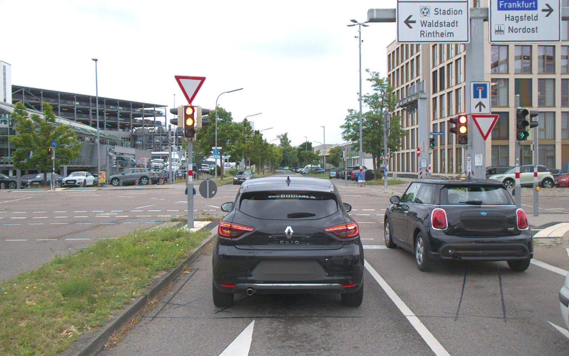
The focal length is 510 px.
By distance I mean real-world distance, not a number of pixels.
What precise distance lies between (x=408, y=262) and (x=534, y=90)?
55071 mm

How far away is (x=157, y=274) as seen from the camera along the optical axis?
6931 millimetres

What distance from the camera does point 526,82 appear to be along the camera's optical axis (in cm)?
5642

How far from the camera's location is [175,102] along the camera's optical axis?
13678 mm

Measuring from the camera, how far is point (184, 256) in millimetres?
8425

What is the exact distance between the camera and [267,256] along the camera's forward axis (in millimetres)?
5365

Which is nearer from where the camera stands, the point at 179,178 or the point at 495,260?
the point at 495,260

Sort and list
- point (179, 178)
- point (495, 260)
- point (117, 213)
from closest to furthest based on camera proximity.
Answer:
point (495, 260)
point (117, 213)
point (179, 178)

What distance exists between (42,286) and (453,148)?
208 ft

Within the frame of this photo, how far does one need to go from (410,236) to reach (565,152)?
2266 inches

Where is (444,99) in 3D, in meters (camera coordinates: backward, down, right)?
(-67.33, -9.96, 21.20)

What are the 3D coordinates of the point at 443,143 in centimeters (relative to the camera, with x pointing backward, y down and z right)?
(-6829, -436, 2139)

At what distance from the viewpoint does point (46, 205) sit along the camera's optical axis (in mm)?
23396

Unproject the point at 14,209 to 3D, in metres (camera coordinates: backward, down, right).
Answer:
(-20.95, 1.23, -10.92)

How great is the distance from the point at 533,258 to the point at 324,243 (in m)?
5.38

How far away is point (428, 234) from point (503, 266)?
1580 mm

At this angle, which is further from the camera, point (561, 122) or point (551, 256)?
point (561, 122)

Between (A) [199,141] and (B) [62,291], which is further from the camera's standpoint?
(A) [199,141]

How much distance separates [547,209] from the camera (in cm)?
2052

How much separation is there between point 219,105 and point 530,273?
51.3 m

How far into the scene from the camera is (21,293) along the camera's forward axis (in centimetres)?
572

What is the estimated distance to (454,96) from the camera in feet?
211

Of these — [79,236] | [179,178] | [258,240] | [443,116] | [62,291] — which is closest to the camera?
[258,240]
